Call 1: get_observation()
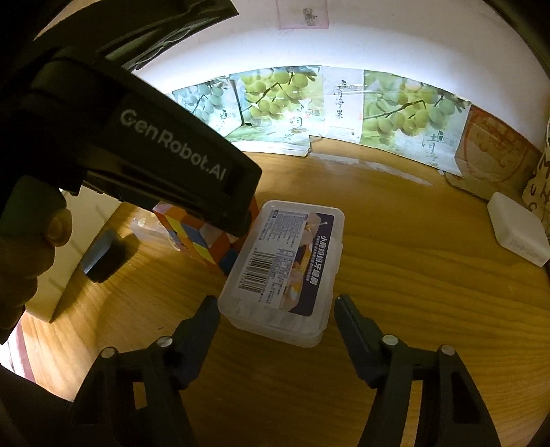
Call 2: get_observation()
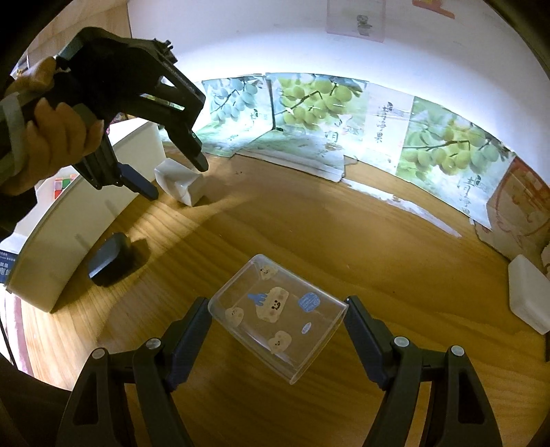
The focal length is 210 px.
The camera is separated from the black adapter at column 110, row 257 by 15.8 cm.
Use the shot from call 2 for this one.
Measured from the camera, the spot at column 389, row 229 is 18.4 cm away.
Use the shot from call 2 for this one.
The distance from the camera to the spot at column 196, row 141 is 14.7 cm.
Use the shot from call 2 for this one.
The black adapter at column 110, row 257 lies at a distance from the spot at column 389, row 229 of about 27.1 cm.
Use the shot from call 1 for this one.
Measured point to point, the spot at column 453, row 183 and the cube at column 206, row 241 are 27.6 cm apart.
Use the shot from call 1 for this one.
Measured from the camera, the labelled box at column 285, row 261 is 11.8 cm away.
